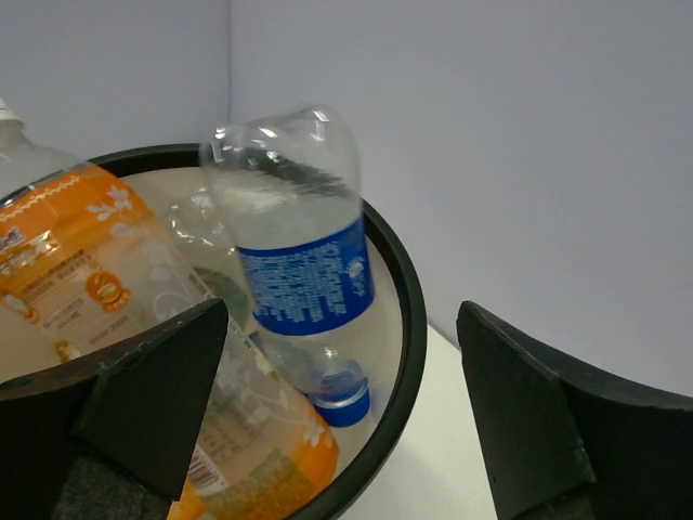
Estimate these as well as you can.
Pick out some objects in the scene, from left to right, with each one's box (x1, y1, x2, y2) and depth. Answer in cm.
1. orange label plastic bottle: [0, 165, 209, 362], 14.8 cm
2. black rimmed bin: [92, 144, 427, 520], 13.5 cm
3. orange label plastic bottle: [188, 320, 339, 520], 17.4 cm

